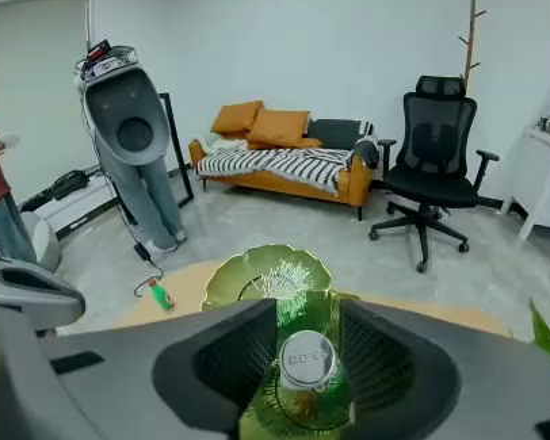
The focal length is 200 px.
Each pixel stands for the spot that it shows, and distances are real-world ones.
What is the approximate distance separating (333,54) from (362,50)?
0.26 m

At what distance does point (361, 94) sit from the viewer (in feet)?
4.91

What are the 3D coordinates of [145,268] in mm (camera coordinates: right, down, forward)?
(-904, 347, 1340)

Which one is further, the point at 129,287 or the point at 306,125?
the point at 306,125

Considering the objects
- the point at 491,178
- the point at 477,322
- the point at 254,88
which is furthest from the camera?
the point at 254,88

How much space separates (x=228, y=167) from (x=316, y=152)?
0.80m

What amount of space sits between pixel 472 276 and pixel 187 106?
11.136 feet

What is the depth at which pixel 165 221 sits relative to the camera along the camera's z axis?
1.37 m

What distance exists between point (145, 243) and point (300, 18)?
7.866 feet

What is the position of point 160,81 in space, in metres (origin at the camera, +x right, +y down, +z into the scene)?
(-1.640, -1.852, 2.347)

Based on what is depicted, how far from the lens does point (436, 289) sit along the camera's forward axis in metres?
0.89

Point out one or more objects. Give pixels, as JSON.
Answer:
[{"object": "pale cap", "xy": [308, 359]}]

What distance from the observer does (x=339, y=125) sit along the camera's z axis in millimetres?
1693

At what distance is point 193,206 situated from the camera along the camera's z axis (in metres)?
1.99

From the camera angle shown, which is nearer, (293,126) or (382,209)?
(382,209)

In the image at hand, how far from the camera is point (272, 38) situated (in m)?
1.59

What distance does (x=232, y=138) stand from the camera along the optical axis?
2.10 metres

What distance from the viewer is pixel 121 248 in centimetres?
156.1
